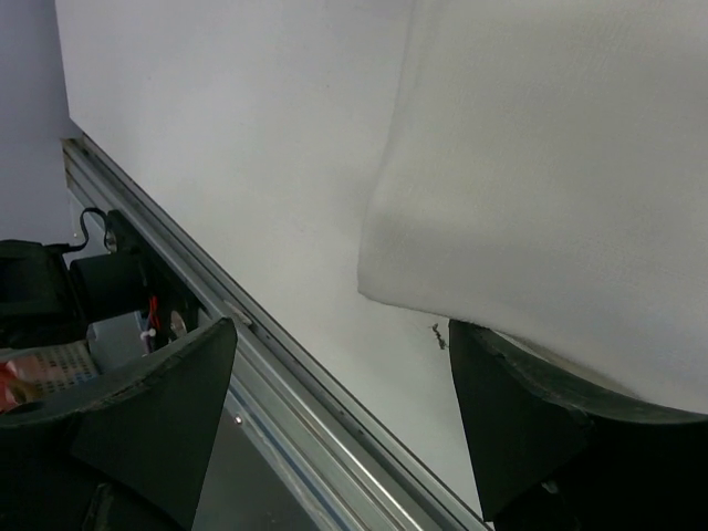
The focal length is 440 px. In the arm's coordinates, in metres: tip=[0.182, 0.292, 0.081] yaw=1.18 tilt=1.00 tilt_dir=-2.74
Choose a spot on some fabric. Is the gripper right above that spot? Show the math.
Fabric: at (537, 215)
Where the gripper would land: (415, 300)
Error right in the picture ≈ 0.041 m
Error up in the picture ≈ 0.036 m
Picture right, in the arm's axes = (cos(yaw), sin(yaw)) = (cos(1.18), sin(1.18)) = (0.381, 0.925)
Picture up, in the arm's axes = (-sin(yaw), cos(yaw)) = (-0.925, 0.381)
Move = error right · picture right + error up · picture up = 0.041 · (0.381, 0.925) + 0.036 · (-0.925, 0.381) = (-0.018, 0.052) m
New position = tip + move = (0.182, 0.292) + (-0.018, 0.052) = (0.164, 0.344) m
Distance to move = √((-0.018)² + 0.052²) = 0.055 m
Lined up (within 0.02 m)? 0.055 ≥ 0.02, so no
